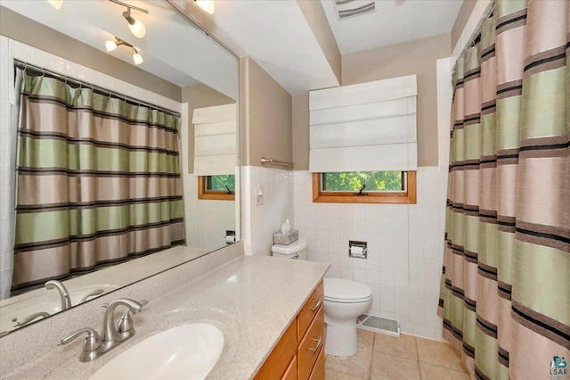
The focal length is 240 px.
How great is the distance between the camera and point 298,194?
8.02 feet

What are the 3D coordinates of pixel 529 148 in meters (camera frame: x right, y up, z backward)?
(0.84, 0.14, -0.83)

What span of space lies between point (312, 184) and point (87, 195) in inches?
71.9

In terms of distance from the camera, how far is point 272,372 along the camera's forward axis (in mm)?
790

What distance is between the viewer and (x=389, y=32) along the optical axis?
1.99 meters

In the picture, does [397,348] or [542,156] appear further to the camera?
[397,348]

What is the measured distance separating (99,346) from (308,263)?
1043 mm

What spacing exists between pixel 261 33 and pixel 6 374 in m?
1.71

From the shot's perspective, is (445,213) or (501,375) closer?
(501,375)

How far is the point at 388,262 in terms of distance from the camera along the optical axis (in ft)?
6.92

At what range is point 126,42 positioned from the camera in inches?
39.9

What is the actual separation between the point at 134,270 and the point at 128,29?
1016 millimetres

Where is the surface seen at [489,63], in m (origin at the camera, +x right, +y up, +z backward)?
(1.05, 0.65, -1.24)

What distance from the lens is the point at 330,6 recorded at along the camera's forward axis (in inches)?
66.8

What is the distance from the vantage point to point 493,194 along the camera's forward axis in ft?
3.86

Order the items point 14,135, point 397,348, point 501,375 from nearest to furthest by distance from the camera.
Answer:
point 14,135 → point 501,375 → point 397,348

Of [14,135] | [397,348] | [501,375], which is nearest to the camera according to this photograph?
[14,135]

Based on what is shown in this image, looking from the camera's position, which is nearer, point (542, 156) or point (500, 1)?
point (542, 156)

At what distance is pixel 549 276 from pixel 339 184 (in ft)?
5.55

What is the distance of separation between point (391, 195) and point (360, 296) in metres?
0.92

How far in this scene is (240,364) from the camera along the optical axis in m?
0.66

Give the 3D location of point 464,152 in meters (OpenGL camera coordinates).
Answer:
(1.14, 0.24, -1.52)

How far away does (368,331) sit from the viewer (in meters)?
2.07
